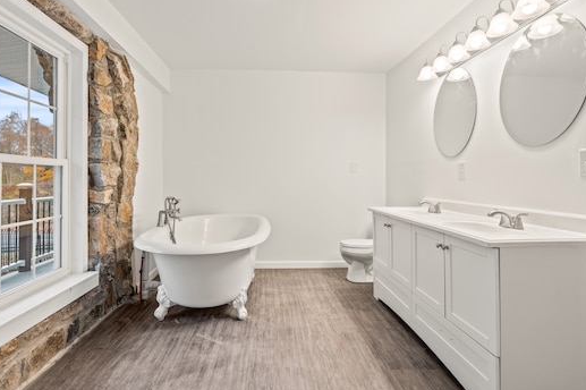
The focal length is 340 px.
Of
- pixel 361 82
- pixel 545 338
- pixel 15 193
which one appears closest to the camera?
pixel 545 338

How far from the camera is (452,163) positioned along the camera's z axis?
2.61 metres

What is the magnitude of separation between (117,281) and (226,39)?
219 centimetres

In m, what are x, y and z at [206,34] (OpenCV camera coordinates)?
(-0.73, -1.35, 2.73)

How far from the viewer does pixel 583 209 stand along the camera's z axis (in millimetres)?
1588

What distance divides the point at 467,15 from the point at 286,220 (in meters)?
2.49

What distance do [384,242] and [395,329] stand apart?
617 millimetres

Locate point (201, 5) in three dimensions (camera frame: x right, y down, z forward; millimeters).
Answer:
(-639, -1318, 2246)

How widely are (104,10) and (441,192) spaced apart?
2801 millimetres

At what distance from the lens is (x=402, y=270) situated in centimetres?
234

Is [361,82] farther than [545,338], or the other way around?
[361,82]

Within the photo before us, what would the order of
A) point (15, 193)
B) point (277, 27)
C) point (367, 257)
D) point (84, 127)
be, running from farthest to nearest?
point (367, 257) > point (277, 27) > point (84, 127) > point (15, 193)

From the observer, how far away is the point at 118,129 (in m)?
2.56

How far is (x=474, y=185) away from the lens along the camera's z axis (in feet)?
7.70

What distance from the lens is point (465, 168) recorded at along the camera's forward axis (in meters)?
2.45

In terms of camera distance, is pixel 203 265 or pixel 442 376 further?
pixel 203 265

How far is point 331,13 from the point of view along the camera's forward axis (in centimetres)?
242

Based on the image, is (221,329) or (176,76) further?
(176,76)

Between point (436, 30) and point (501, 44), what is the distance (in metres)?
0.82

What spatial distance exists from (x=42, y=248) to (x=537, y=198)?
111 inches

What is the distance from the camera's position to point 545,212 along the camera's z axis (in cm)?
175

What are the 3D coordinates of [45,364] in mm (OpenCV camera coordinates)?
(-1344, 919, 1782)

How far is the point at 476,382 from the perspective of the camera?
5.19ft
